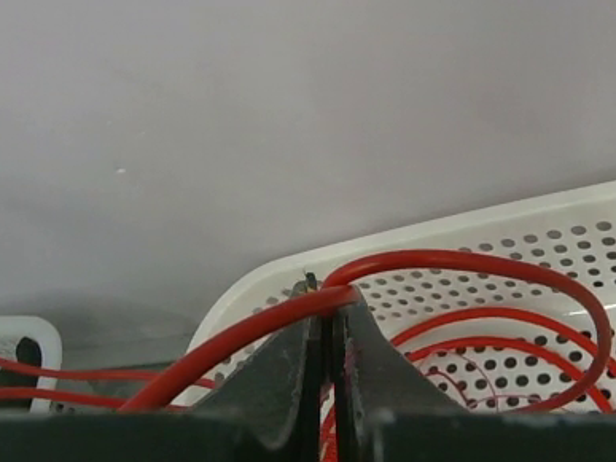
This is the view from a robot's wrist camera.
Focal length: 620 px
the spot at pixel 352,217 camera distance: 334 millimeters.
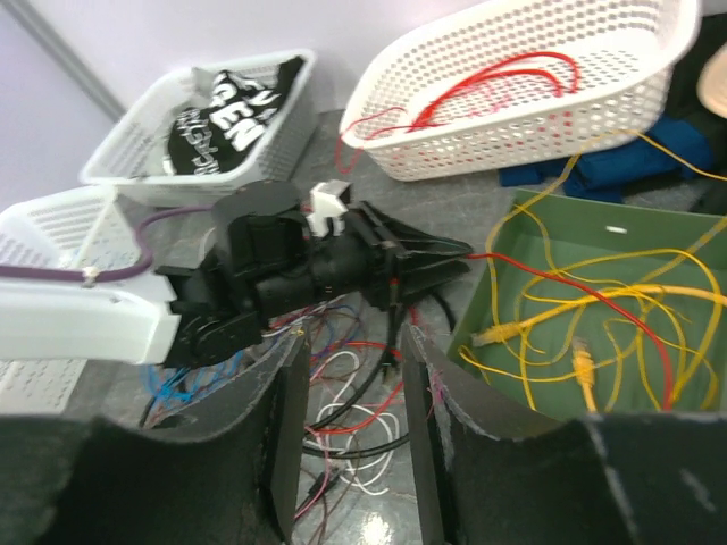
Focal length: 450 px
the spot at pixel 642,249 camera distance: 397 millimeters.
